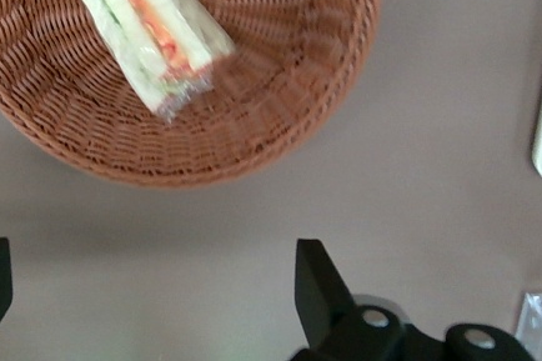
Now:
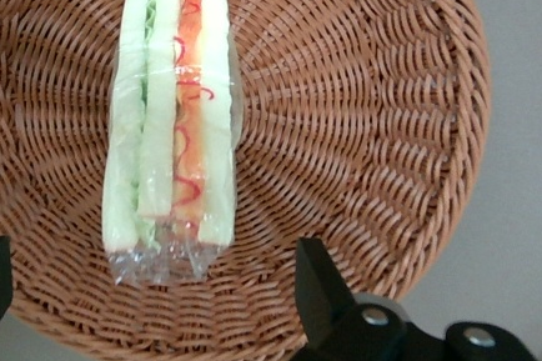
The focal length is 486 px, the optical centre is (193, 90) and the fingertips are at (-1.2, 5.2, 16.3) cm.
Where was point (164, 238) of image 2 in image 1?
[175, 83]
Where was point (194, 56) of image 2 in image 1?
out of view
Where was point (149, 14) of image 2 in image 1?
out of view
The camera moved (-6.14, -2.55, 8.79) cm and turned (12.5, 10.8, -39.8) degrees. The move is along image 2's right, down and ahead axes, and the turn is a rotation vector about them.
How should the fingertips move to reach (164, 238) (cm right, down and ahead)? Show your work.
In image 1: (175, 83)
Lens distortion: small
With the camera's turn undone = (175, 83) rotated by (-12.5, -10.8, 39.8) degrees = (60, 141)
Parallax in x = 60 - 164 = -104 px
Pixels from centre = 60 - 193 = -133 px
Depth = (focal length * move right - pixels from centre * move ahead) / parallax = (486 * (-6.14) - (-133) * 8.79) / (-104) = (-2984.04 - (-1169.07)) / (-104) = -1814.97 / (-104) = 17.5 cm
Right of the camera = (x - centre x) * depth / focal length = (164 - 193) * 17.5 / 486 = -1.0 cm
Down from the camera = (y - centre y) * depth / focal length = (238 - 90) * 17.5 / 486 = 5.3 cm
From the fingertips = (right, down, depth) - fingertips = (-1.0, 5.3, 17.5) - (-1.2, 5.2, 16.3) = (0.2, 0.1, 1.2) cm
Is that point where the fingertips would close? maybe
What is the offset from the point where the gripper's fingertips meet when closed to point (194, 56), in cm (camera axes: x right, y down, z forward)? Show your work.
In image 1: out of view, so can't triangulate
Estimated depth: about 21.1 cm
Right of the camera = (x - centre x) * depth / focal length = (194 - 193) * 21.1 / 486 = 0.0 cm
Down from the camera = (y - centre y) * depth / focal length = (56 - 90) * 21.1 / 486 = -1.5 cm
From the fingertips = (right, down, depth) - fingertips = (0.0, -1.5, 21.1) - (-1.2, 5.2, 16.3) = (1.2, -6.7, 4.8) cm
Is that point where the fingertips would close? no
